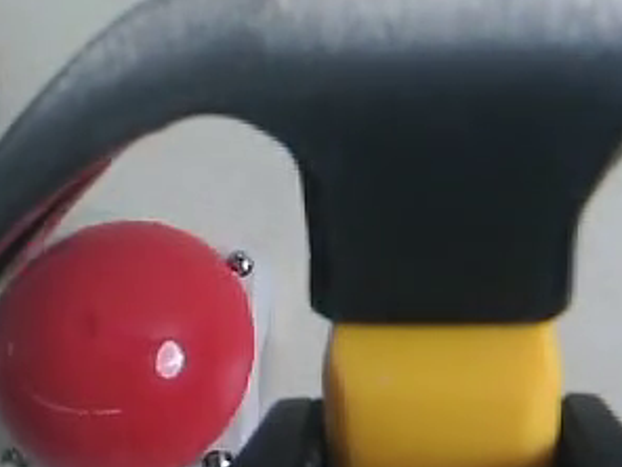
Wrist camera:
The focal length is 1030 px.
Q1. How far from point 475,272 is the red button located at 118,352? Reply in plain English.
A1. From the red button located at 118,352 to point 475,272 it is 26.3 cm.

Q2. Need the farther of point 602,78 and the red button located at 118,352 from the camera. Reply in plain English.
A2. Ranking point 602,78 and the red button located at 118,352 by depth, the farther comes out as the red button located at 118,352.

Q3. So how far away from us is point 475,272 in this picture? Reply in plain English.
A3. The distance between the lens and point 475,272 is 9.8 cm.

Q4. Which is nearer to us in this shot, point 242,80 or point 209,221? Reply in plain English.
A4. Looking at point 242,80 and point 209,221, what sits nearer the lens is point 242,80.

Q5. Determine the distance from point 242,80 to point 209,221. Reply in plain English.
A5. The real-world distance between point 242,80 and point 209,221 is approximately 34.2 cm.

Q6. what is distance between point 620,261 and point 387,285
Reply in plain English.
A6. Measured point to point, point 620,261 and point 387,285 are 31.0 cm apart.

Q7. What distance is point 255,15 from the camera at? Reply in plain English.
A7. The distance between the lens and point 255,15 is 9.3 cm.

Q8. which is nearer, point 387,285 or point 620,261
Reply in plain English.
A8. Of point 620,261 and point 387,285, the one nearer the lens is point 387,285.

